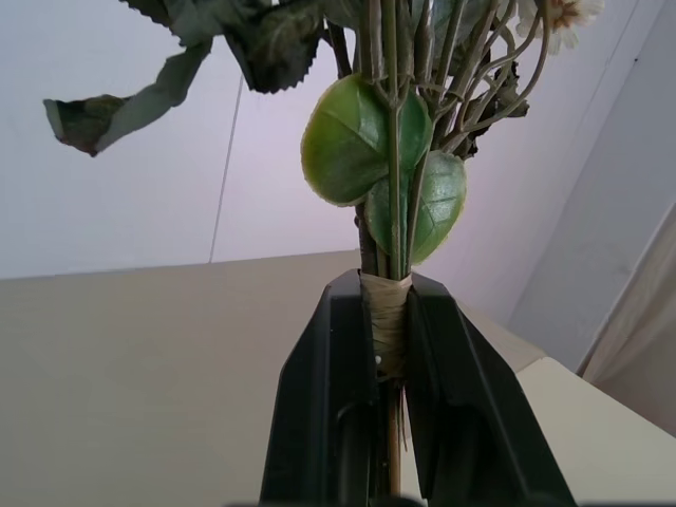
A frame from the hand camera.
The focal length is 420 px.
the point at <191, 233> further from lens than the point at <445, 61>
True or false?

True.

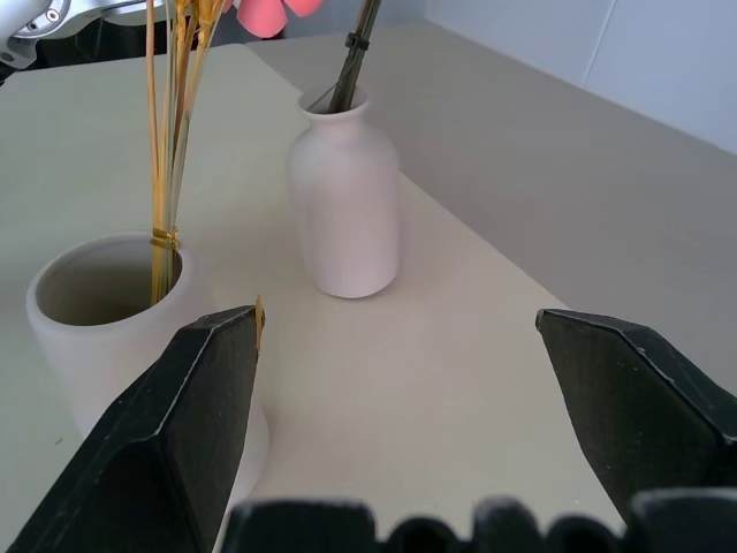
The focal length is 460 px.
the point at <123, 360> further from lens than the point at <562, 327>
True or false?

True.

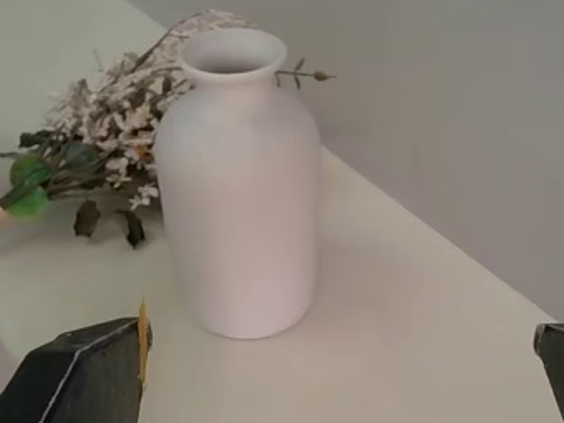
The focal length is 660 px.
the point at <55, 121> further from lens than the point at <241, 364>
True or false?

True.

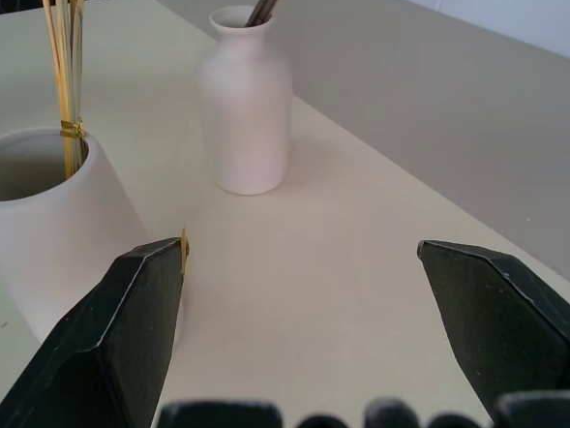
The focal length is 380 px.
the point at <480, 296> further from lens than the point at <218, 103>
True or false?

False.

